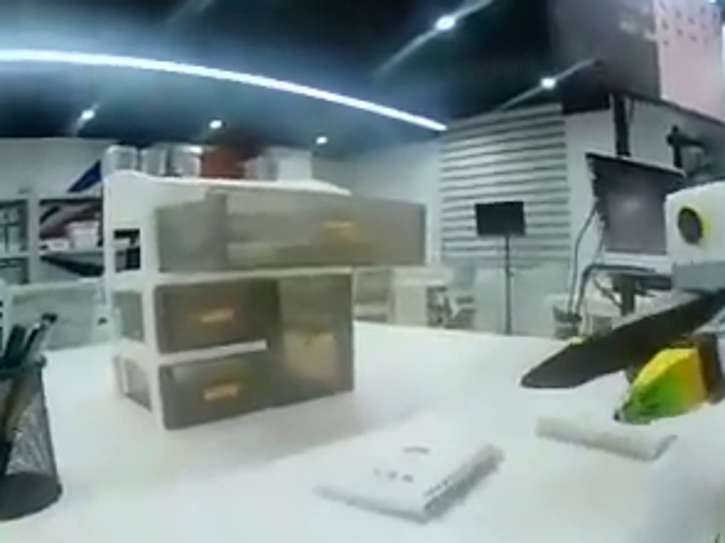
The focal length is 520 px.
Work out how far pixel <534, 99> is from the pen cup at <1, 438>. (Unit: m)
5.683 m
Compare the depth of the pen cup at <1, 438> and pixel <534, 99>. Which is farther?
Pixel <534, 99>
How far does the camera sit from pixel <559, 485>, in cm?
30.8 cm
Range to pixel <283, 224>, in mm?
381 mm
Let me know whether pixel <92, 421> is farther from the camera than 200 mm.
Yes
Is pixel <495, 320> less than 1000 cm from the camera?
Yes
